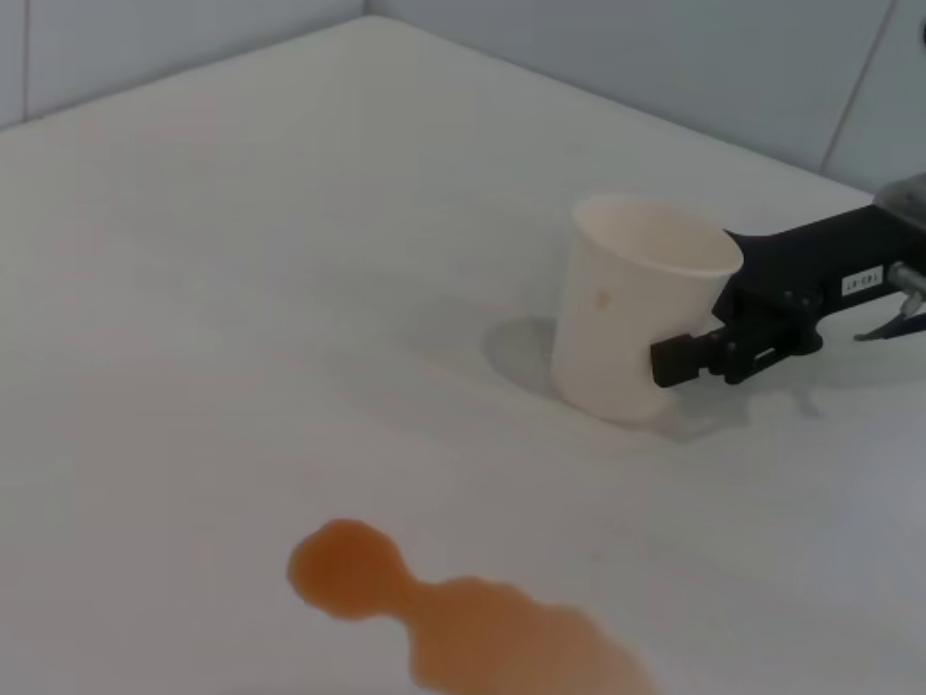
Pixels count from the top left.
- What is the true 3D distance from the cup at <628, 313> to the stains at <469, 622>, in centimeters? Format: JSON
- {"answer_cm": 14.6}
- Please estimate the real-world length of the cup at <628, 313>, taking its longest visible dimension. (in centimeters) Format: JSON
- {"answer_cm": 9.8}
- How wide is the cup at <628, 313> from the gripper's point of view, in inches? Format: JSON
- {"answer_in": 2.5}
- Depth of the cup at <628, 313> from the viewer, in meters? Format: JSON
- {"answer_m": 0.439}
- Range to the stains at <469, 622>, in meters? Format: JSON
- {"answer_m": 0.355}
